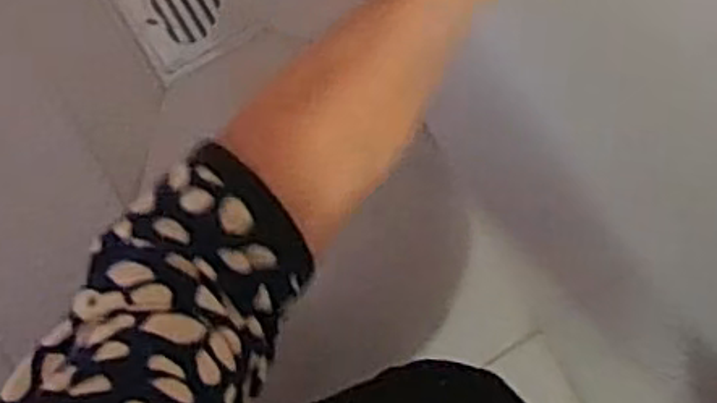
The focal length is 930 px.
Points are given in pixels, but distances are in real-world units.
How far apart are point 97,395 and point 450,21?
7.57 inches

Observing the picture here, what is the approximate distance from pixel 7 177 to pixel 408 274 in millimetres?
348

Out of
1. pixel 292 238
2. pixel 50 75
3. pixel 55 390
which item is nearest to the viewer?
pixel 55 390

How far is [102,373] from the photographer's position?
0.977 feet

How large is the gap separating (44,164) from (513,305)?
413 millimetres

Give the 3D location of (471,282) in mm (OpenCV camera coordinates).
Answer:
(97, 69, 813)

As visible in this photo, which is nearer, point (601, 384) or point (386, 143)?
point (386, 143)

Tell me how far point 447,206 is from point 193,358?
51.9cm

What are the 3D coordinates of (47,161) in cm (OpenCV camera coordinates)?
(-25.7, -3.3, 75.4)

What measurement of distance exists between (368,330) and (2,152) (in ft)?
1.125

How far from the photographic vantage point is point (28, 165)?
752 mm

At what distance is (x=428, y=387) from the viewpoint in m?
0.642

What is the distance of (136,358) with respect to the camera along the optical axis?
0.991 ft

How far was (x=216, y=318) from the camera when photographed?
0.330 meters

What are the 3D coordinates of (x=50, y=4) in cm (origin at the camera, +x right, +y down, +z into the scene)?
(-25.3, -16.2, 74.4)

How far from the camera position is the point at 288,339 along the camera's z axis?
2.630ft

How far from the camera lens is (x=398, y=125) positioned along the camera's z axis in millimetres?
375

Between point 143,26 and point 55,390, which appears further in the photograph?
point 143,26

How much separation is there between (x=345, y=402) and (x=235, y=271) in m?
0.313

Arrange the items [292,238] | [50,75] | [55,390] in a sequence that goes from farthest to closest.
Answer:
[50,75] → [292,238] → [55,390]

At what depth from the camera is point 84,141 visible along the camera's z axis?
75.8cm

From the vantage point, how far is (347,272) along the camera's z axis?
81.2 centimetres

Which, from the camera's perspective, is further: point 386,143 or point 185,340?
point 386,143
